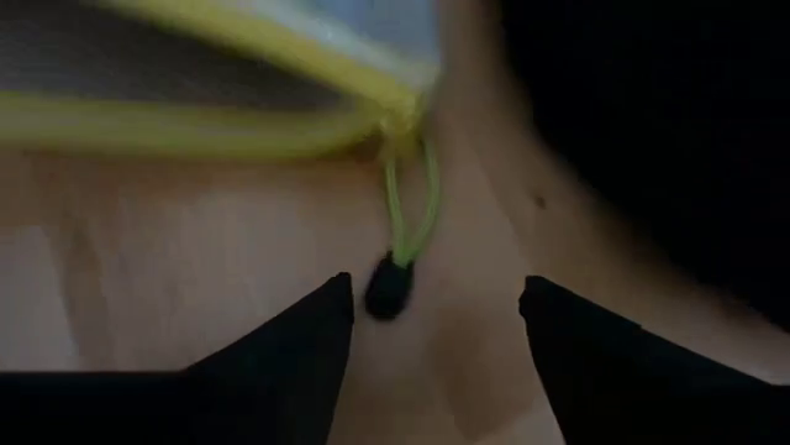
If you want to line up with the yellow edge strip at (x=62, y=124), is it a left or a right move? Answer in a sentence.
With the gripper as reference, the yellow edge strip at (x=62, y=124) sits to the left.
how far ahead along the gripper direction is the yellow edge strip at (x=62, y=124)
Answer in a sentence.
Depth-wise, along the approach, the yellow edge strip at (x=62, y=124) lies in front of the fingers by 0.7 inches.
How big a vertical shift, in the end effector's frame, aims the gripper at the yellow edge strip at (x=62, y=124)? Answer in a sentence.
In end-effector coordinates, the vertical delta from the gripper's pointing axis to the yellow edge strip at (x=62, y=124) is 1.7 inches up.
